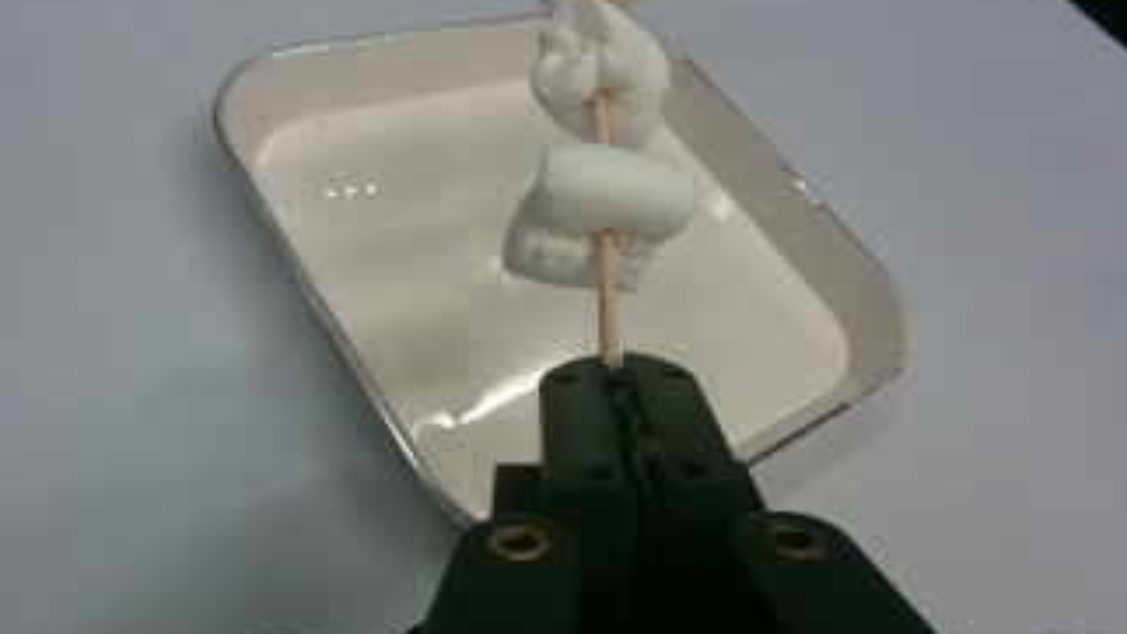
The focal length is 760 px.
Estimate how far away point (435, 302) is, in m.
0.185
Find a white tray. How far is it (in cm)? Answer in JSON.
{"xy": [386, 131], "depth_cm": 21.0}
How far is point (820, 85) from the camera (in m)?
0.297
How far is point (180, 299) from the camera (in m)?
0.168
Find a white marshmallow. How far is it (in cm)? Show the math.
Position in the image: (596, 50)
Opposite edges: (539, 59), (669, 85)
Span in the image = √((669 − 539)² + (85 − 59)²) = 133 px
Actual span ≈ 2.1 cm
Depth = focal length × actual span ÷ span in the image = 760 × 2.1 ÷ 133 = 12.0 cm
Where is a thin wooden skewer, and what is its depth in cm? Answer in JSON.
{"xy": [603, 246], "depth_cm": 12.5}
